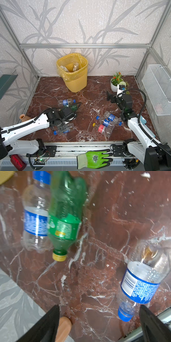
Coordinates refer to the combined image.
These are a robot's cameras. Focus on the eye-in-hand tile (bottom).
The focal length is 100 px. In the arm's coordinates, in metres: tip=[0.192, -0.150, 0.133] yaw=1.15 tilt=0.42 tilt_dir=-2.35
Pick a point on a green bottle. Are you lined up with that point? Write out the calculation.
Green bottle: pixel (66, 215)
Spot straight below the gripper: (121, 262)
Error right in the image ~ -0.089 m
Error up in the image ~ 0.088 m
Image right, in the arm's axes = (cos(yaw), sin(yaw)) = (cos(1.15), sin(1.15)) = (0.408, 0.913)
Image up, in the arm's axes = (-sin(yaw), cos(yaw)) = (-0.913, 0.408)
Move = error right * image right + error up * image up = -0.089 * (0.408, 0.913) + 0.088 * (-0.913, 0.408) = (-0.117, -0.045) m
Target = tip + move = (0.192, -0.150) + (-0.117, -0.045) = (0.075, -0.195) m
Distance to move = sqrt((-0.117)**2 + (-0.045)**2) = 0.125 m
Lined up (within 0.02 m)? 0.125 >= 0.02, so no
